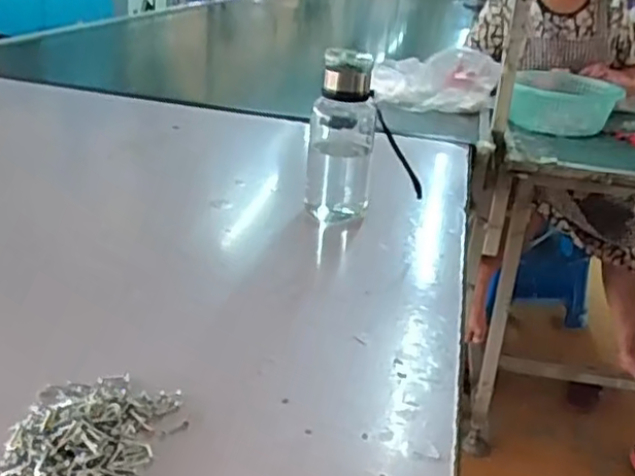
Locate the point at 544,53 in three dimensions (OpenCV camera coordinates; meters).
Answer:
(0.687, -0.559, 2.085)

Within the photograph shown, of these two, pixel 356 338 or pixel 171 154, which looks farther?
pixel 171 154

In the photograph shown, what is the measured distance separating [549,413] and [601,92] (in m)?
0.86

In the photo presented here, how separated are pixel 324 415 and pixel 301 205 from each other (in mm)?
472

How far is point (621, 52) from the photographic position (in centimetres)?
218.9

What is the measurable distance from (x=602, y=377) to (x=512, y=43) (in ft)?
3.14

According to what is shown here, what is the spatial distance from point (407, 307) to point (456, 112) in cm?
108.5

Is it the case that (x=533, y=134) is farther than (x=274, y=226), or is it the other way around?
(x=533, y=134)

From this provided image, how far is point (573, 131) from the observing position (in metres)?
1.62

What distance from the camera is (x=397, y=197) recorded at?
3.307 ft

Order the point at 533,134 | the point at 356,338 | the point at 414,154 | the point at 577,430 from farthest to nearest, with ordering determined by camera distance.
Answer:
the point at 577,430
the point at 533,134
the point at 414,154
the point at 356,338

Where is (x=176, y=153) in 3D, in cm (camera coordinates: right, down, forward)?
(-31.5, -19.1, 158.0)

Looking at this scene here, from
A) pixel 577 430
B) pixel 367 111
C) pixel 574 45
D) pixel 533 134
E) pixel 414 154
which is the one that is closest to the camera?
pixel 367 111

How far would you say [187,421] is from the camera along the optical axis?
0.55 meters

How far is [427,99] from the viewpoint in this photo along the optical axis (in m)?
1.68

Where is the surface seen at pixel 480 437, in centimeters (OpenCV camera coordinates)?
(41.3, 50.4, 175.1)

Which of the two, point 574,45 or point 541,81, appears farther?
point 574,45

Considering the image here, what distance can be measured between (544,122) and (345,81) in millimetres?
856

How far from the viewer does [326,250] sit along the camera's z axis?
95.7cm

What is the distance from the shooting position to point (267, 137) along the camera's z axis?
4.958ft

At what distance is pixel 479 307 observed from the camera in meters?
2.02

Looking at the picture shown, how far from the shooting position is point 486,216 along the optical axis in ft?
5.10

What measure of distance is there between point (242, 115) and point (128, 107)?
252mm
